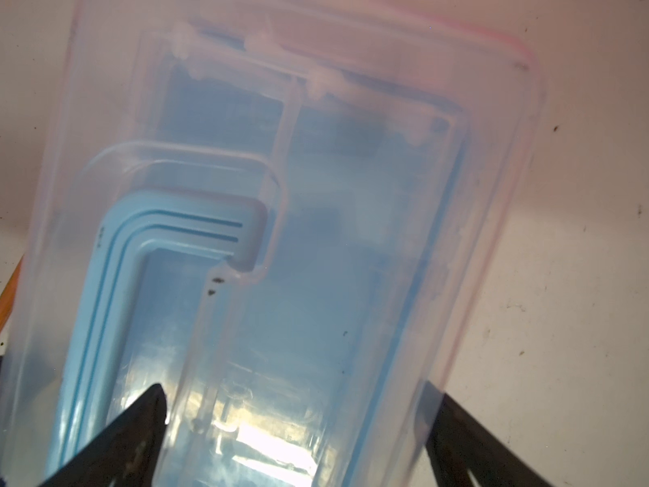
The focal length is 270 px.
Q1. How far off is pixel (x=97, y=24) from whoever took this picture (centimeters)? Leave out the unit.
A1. 19.2

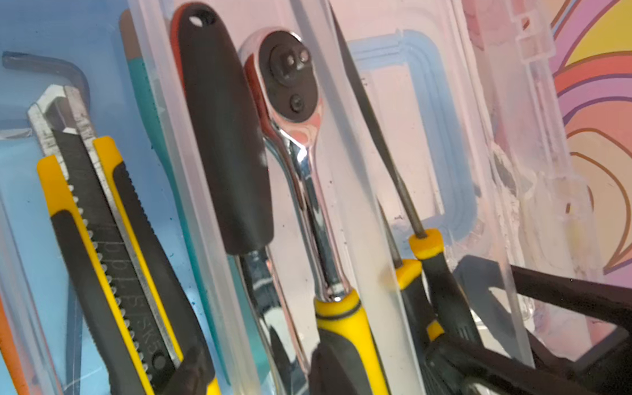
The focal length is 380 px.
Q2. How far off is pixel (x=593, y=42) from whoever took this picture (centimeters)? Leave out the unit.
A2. 46.1

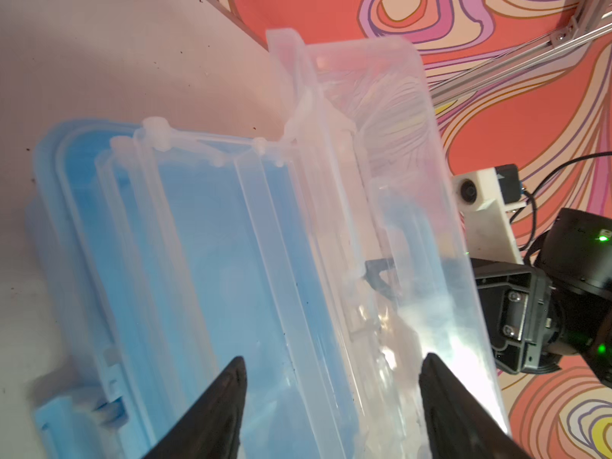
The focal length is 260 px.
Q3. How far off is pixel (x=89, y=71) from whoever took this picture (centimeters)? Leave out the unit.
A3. 19.3

